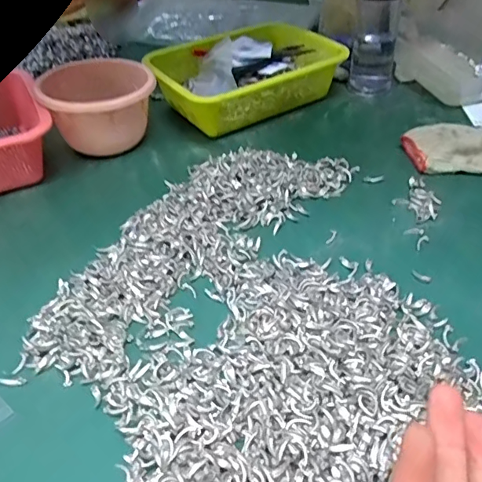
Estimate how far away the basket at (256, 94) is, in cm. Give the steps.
Endpoints: (164, 98), (349, 52)
Real span ≈ 28.7 cm
Span in pixels = √((349 − 164)² + (98 − 52)²) = 191 px
Focal length ≈ 490 px
Distance = focal length × real span ÷ span in pixels = 490 × 28.7 ÷ 191 = 73.6 cm
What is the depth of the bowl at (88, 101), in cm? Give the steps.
Endpoints: (33, 86), (156, 86)
Real span ≈ 16.5 cm
Span in pixels = 156 − 33 = 123 px
Distance = focal length × real span ÷ span in pixels = 490 × 16.5 ÷ 123 = 65.7 cm
